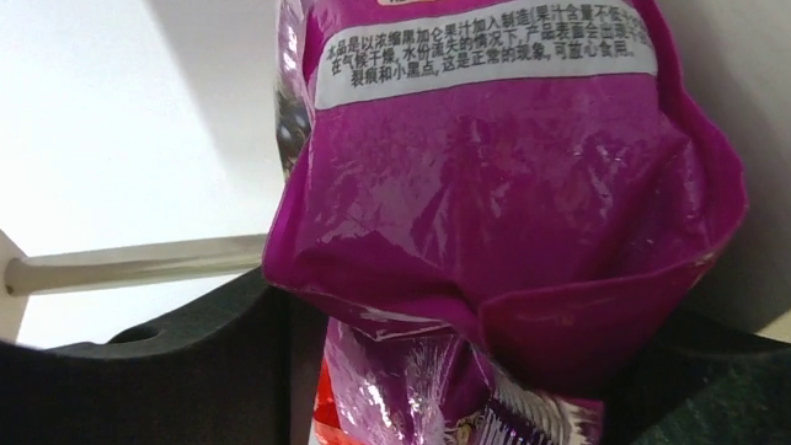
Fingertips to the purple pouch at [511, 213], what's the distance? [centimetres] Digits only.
7.5
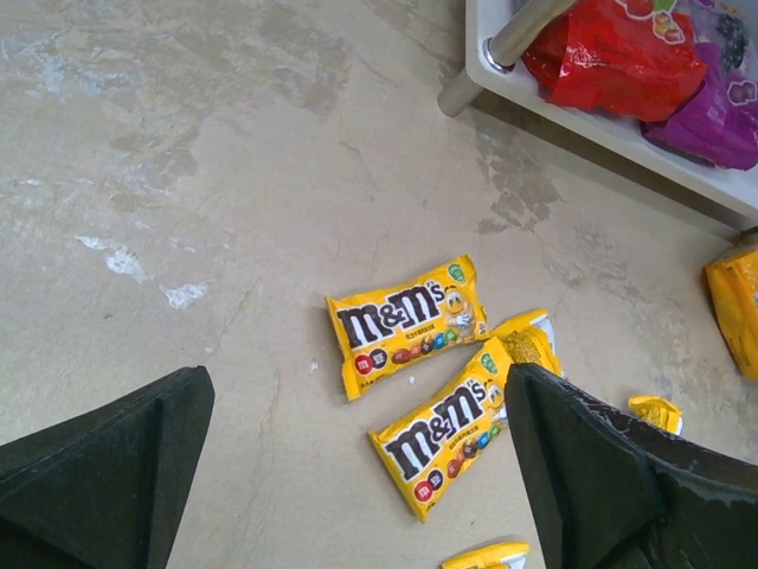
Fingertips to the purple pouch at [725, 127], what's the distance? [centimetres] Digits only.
44.5
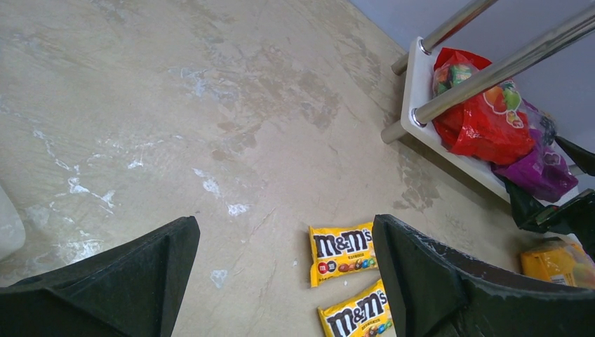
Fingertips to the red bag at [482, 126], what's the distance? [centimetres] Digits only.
35.6
